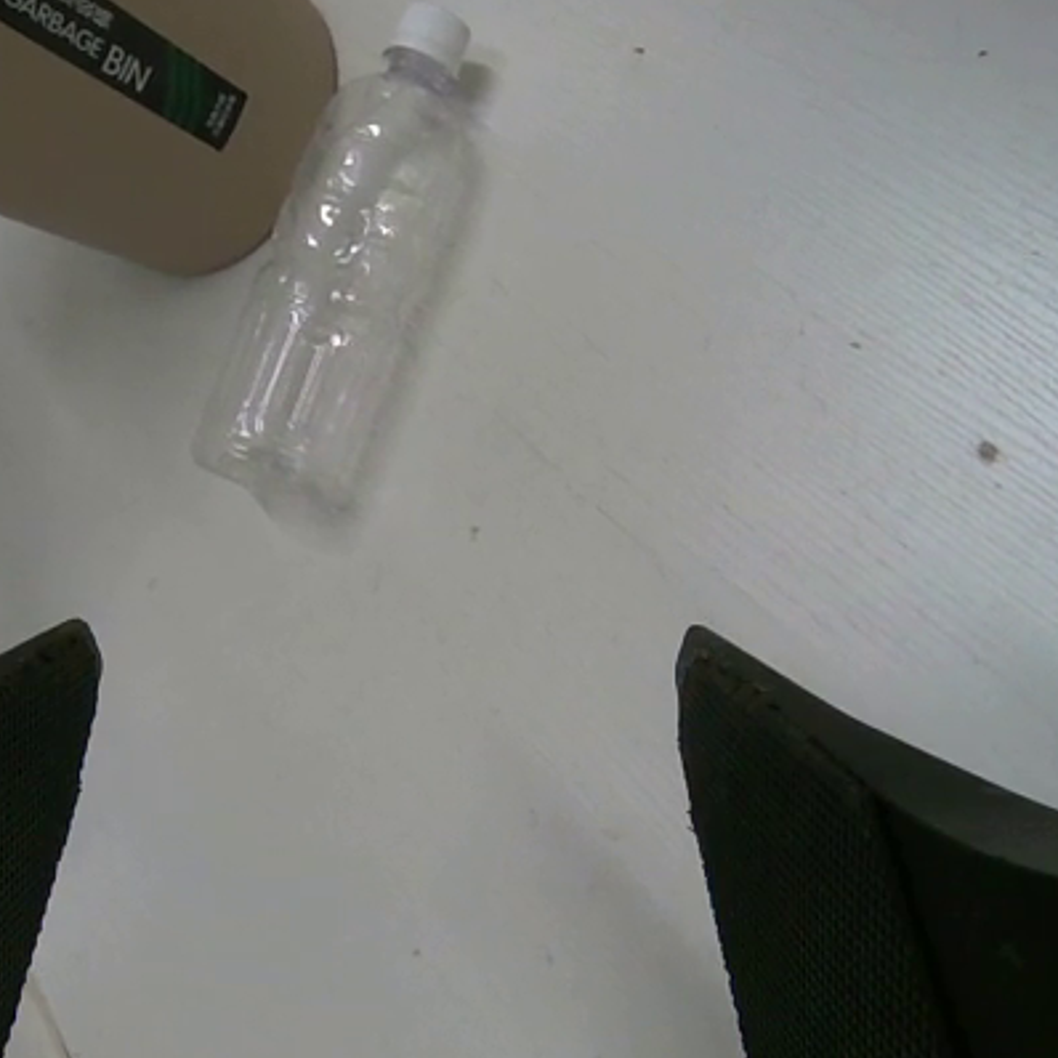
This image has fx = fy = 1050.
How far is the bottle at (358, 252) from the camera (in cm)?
45.3
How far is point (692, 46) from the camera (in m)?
0.399
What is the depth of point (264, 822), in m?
0.467
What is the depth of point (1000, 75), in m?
0.337
